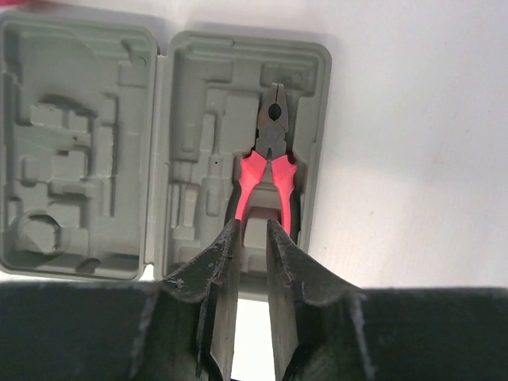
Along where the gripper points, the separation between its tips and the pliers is 9 cm.
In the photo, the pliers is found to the right of the gripper.
